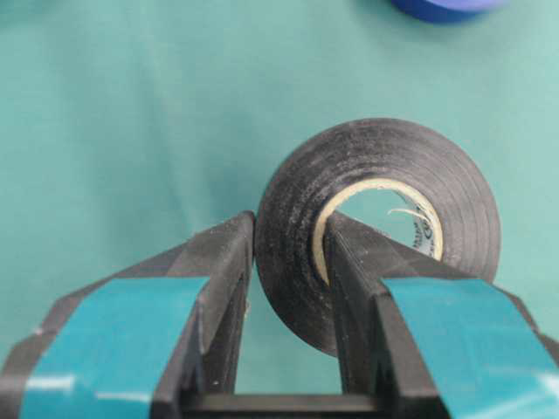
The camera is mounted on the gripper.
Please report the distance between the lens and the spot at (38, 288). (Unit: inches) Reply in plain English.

The estimated depth of the spot at (38, 288) from the camera is 8.6 inches.

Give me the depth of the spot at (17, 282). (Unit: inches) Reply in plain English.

Relative to the camera, the spot at (17, 282) sits at a depth of 8.6 inches.

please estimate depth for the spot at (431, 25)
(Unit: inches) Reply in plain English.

The range from the camera to the spot at (431, 25) is 9.5 inches.

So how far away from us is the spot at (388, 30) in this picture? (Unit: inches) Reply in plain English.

The camera sees the spot at (388, 30) at a depth of 9.4 inches.

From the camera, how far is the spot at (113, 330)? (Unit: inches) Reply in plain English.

The camera is separated from the spot at (113, 330) by 3.1 inches.

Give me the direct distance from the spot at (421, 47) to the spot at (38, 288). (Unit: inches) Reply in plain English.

The 3D distance between the spot at (421, 47) and the spot at (38, 288) comes to 7.4 inches.

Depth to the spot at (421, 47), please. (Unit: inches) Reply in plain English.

The depth of the spot at (421, 47) is 9.5 inches.

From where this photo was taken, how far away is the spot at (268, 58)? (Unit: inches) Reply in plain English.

Looking through the camera, the spot at (268, 58) is about 9.2 inches away.

